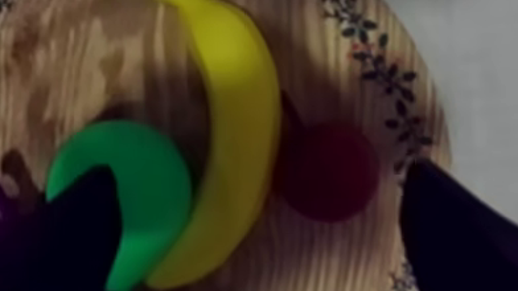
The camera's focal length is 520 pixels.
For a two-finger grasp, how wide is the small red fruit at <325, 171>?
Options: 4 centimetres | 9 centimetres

4 centimetres

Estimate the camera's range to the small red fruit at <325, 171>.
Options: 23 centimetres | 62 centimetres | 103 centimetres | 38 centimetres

23 centimetres

